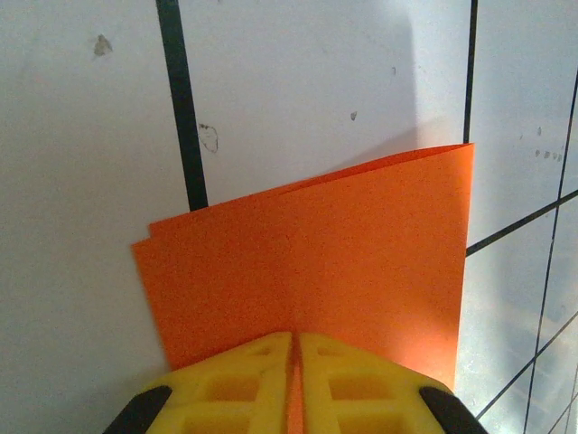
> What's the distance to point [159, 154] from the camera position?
The depth is 65 mm.
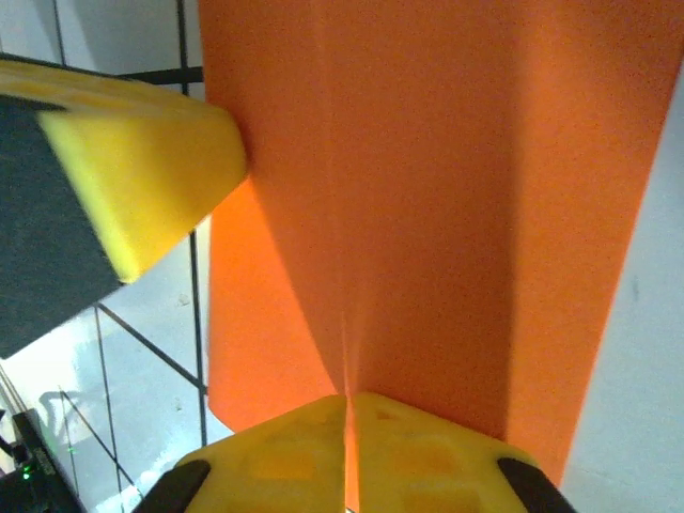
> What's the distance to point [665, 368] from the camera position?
The depth is 55 mm.
